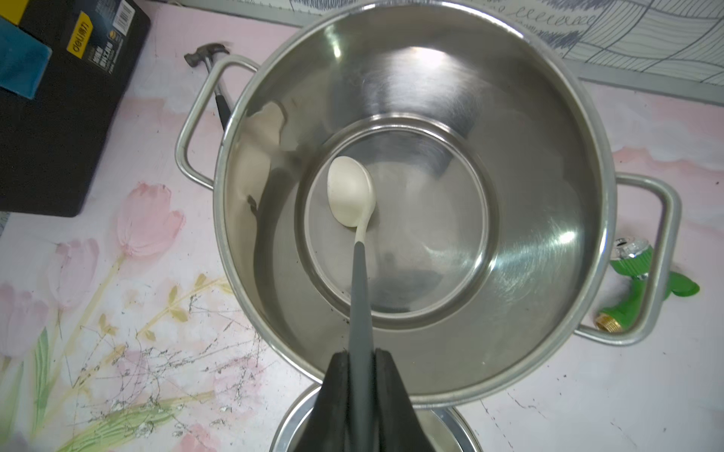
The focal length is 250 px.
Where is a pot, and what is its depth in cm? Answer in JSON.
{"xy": [423, 88], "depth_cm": 26.9}
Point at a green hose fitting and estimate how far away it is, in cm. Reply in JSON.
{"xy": [632, 251], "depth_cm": 26.8}
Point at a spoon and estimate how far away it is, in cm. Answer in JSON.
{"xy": [350, 189], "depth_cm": 28.9}
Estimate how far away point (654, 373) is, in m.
0.282
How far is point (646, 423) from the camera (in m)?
0.276
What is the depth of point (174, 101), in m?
0.400
